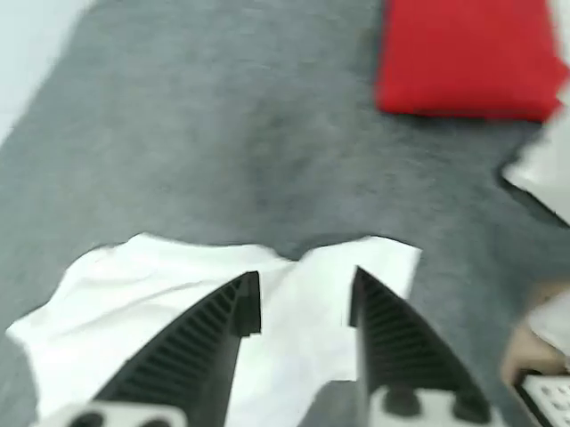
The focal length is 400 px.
deeper of the folded red shirt seen at (463, 53) and pixel (72, 243)	pixel (72, 243)
farther of pixel (419, 82) and pixel (49, 16)	pixel (49, 16)
pixel (563, 78) distance from viewpoint	11 inches
pixel (202, 226) observed depth	14 inches
distance camera to pixel (17, 31)	15 inches
pixel (468, 157) range from camera	13 inches
distance between the folded red shirt seen at (463, 53) and pixel (563, 78)	3 inches
